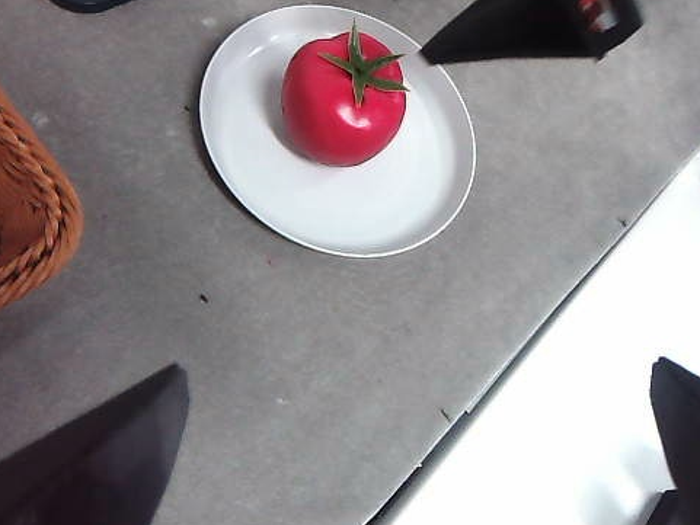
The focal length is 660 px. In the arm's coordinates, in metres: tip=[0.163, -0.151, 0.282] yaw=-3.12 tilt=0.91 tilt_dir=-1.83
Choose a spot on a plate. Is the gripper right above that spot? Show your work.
Plate: pixel (383, 205)
Spot straight below the gripper: (254, 510)
Offset right in the picture: about 0.061 m
Offset up in the picture: about 0.187 m
Picture right, in the arm's axes = (cos(yaw), sin(yaw)) = (cos(-3.12), sin(-3.12)) = (-1.000, -0.022)
Picture up, in the arm's axes = (-sin(yaw), cos(yaw)) = (0.022, -1.000)
Move = offset right * picture right + offset up * picture up = 0.061 * (-1.000, -0.022) + 0.187 * (0.022, -1.000) = (-0.057, -0.188) m
Goal = tip + move = (0.163, -0.151) + (-0.057, -0.188) = (0.106, -0.339) m
Distance to move = sqrt((-0.057)^2 + (-0.188)^2) = 0.196 m
Lined up (within 0.02 m)? 0.196 >= 0.02, so no
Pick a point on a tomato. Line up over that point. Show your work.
Tomato: pixel (344, 99)
Spot straight below the gripper: (254, 510)
Offset right in the picture: about 0.019 m
Offset up in the picture: about 0.220 m
Picture right, in the arm's axes = (cos(yaw), sin(yaw)) = (cos(-3.12), sin(-3.12)) = (-1.000, -0.022)
Picture up, in the arm's axes = (-sin(yaw), cos(yaw)) = (0.022, -1.000)
Move = offset right * picture right + offset up * picture up = 0.019 * (-1.000, -0.022) + 0.220 * (0.022, -1.000) = (-0.014, -0.220) m
Goal = tip + move = (0.163, -0.151) + (-0.014, -0.220) = (0.149, -0.371) m
Distance to move = sqrt((-0.014)^2 + (-0.220)^2) = 0.220 m
Already lined up (within 0.02 m)? 0.220 >= 0.02, so no
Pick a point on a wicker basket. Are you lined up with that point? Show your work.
Wicker basket: pixel (13, 218)
Spot straight below the gripper: (254, 510)
Offset right in the picture: about -0.133 m
Offset up in the picture: about 0.122 m
Picture right, in the arm's axes = (cos(yaw), sin(yaw)) = (cos(-3.12), sin(-3.12)) = (-1.000, -0.022)
Picture up, in the arm's axes = (-sin(yaw), cos(yaw)) = (0.022, -1.000)
Move = offset right * picture right + offset up * picture up = -0.133 * (-1.000, -0.022) + 0.122 * (0.022, -1.000) = (0.136, -0.119) m
Goal = tip + move = (0.163, -0.151) + (0.136, -0.119) = (0.299, -0.270) m
Distance to move = sqrt(0.136^2 + (-0.119)^2) = 0.181 m
Lined up (within 0.02 m)? 0.181 >= 0.02, so no
